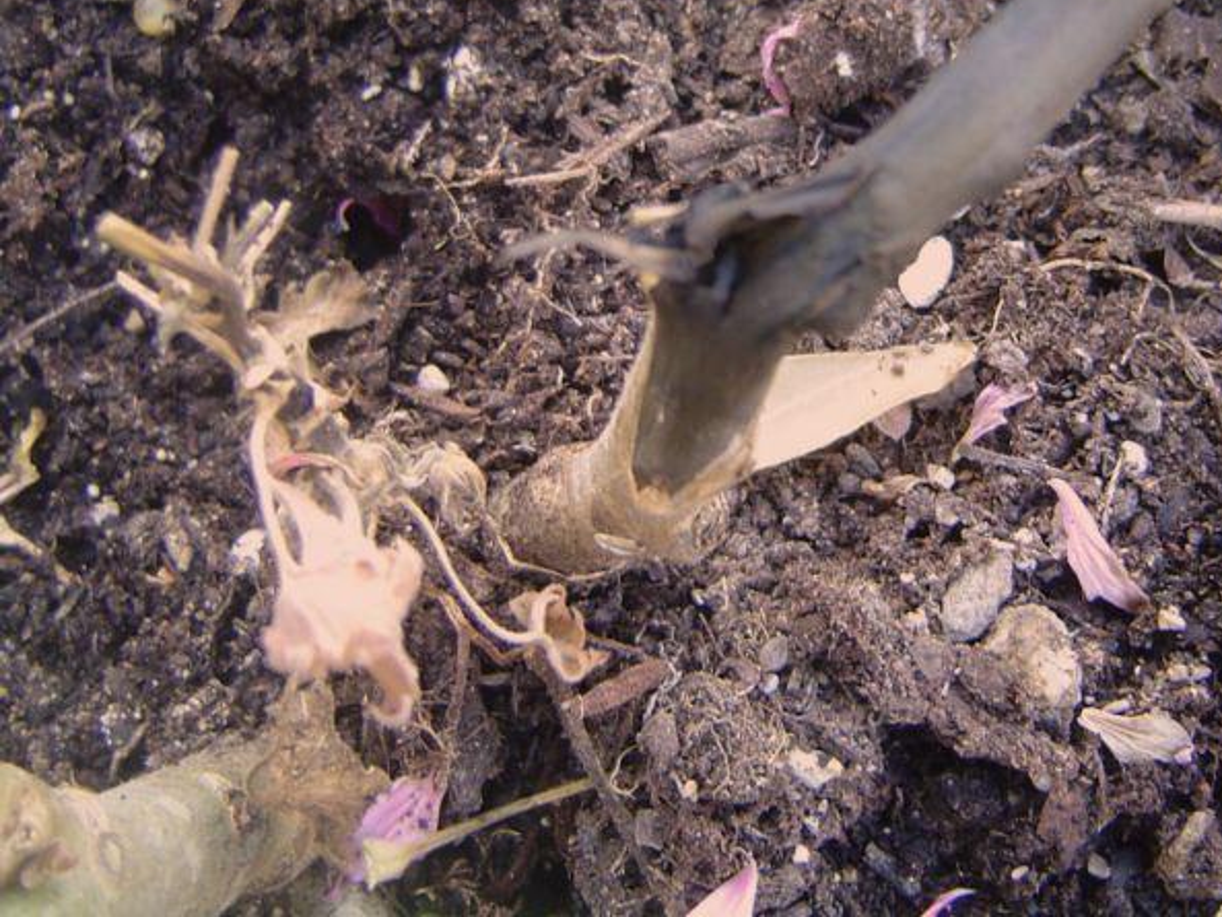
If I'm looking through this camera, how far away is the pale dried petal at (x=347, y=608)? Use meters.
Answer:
about 0.165 meters
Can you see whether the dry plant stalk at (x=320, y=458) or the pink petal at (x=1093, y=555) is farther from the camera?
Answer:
the pink petal
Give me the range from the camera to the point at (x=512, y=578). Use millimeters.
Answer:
about 216 millimeters
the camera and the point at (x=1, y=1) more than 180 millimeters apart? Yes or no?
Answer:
yes
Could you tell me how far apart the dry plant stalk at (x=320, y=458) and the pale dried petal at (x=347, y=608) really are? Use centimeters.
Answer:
about 2.6 centimeters
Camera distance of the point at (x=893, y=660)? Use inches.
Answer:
about 8.3 inches
